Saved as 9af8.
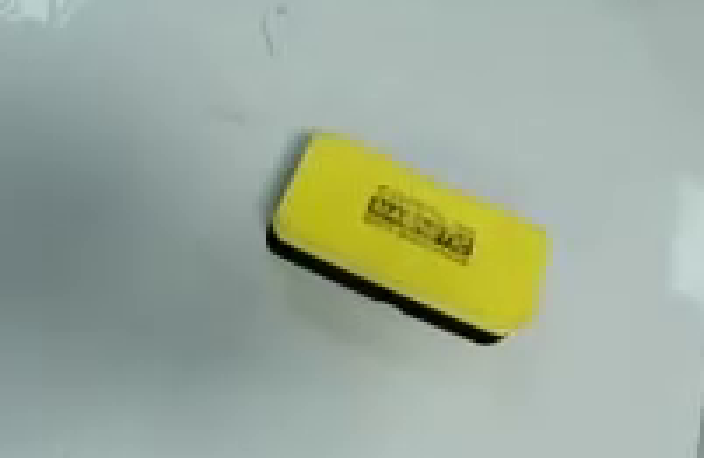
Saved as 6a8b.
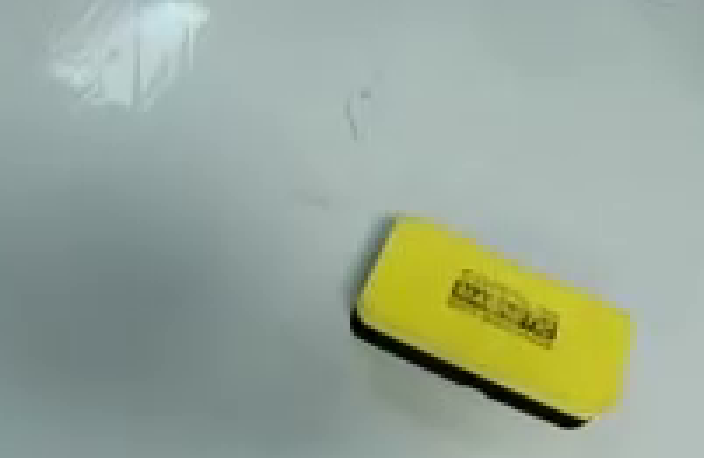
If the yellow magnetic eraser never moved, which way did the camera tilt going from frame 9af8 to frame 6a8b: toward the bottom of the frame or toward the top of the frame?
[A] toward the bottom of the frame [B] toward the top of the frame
B
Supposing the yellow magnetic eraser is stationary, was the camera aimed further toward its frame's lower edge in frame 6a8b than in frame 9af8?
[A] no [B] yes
A
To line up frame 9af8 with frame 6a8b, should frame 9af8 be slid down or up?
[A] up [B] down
B
